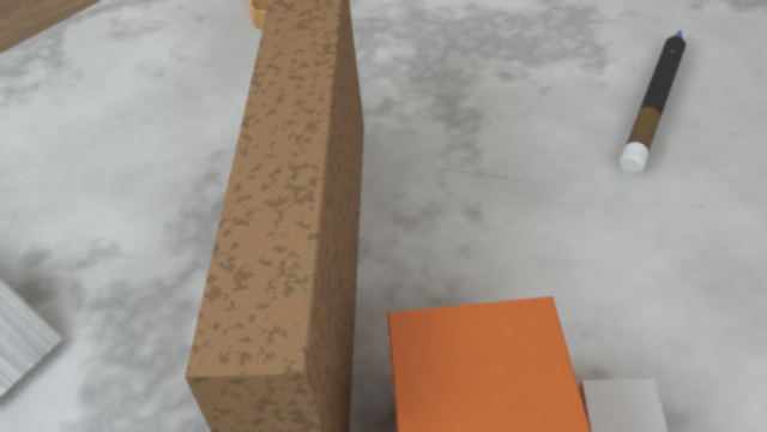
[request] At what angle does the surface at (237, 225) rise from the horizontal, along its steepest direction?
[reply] About 0 deg
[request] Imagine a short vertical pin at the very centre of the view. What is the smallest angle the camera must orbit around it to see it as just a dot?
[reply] About 44 deg
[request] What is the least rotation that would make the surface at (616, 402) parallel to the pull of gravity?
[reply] About 90 deg
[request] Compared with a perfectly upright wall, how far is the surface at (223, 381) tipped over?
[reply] About 2 deg
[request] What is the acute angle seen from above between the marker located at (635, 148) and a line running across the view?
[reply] About 65 deg
